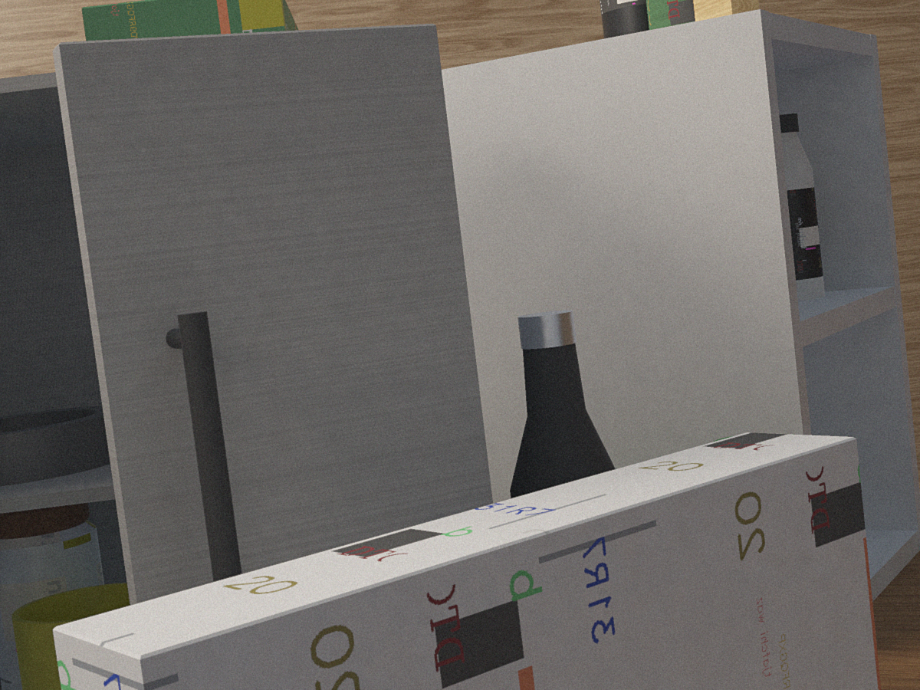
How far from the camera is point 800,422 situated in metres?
0.85

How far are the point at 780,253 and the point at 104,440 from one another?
0.41 metres

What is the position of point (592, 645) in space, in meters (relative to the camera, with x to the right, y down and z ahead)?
(0.041, 0.094, 0.444)

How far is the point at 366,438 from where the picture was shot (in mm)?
594

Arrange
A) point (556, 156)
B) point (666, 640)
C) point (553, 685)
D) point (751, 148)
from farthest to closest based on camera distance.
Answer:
point (556, 156)
point (751, 148)
point (666, 640)
point (553, 685)

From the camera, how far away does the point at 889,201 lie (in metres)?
1.06

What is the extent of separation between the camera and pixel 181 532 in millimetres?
561

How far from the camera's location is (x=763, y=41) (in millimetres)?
836

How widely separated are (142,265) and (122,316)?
0.070 feet

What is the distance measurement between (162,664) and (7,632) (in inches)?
18.46

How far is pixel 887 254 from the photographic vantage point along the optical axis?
41.80 inches

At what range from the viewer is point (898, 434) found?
1075mm

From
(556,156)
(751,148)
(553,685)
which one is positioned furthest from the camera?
(556,156)

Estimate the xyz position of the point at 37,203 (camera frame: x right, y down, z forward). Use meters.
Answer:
(-0.258, -0.086, 0.869)

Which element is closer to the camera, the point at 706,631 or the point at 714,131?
the point at 706,631

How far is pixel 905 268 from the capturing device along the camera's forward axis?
4.29 meters

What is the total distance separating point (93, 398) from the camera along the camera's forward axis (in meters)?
0.88

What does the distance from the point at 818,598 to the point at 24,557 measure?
447 millimetres

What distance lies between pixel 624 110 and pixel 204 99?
1.265 feet

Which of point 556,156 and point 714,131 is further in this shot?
point 556,156

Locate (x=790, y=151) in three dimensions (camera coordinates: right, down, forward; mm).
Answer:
(237, -139, 1023)

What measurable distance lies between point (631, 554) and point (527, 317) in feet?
1.02
